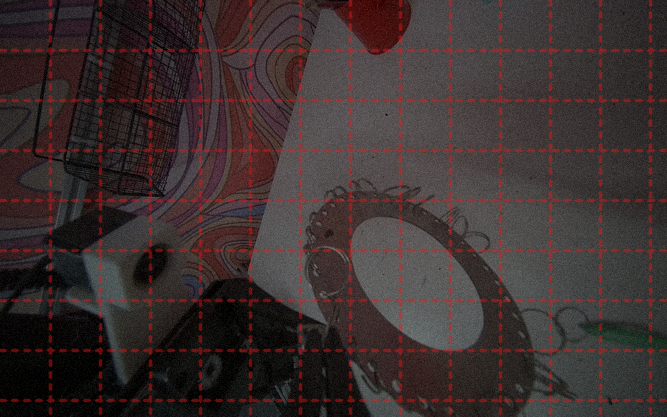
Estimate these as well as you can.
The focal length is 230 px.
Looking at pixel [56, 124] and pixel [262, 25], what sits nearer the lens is pixel [56, 124].
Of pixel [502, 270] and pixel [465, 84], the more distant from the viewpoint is pixel [465, 84].
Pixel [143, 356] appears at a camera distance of 12.9 centimetres.
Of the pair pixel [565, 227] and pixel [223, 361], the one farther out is pixel [565, 227].
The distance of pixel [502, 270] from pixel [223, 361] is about 29.4 centimetres.
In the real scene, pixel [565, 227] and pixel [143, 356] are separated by 36.5 centimetres, point to point.
